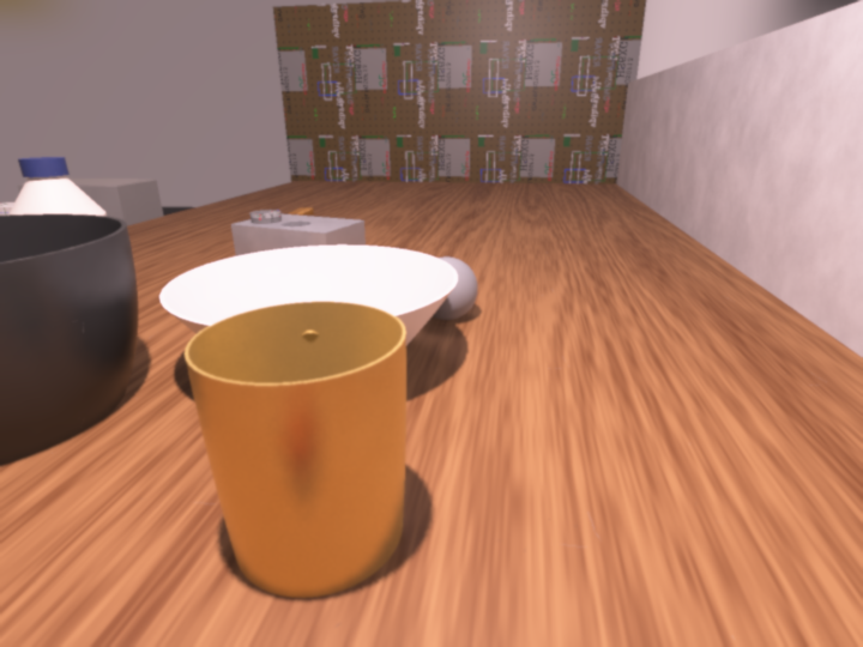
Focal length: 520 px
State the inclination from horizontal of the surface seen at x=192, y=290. 55 deg
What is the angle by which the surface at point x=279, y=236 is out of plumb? 0 deg
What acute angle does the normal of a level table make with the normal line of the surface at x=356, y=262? 54 deg
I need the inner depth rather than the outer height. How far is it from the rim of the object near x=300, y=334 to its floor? 91 mm
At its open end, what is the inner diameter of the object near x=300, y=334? 79 mm
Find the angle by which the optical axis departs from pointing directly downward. 69 deg
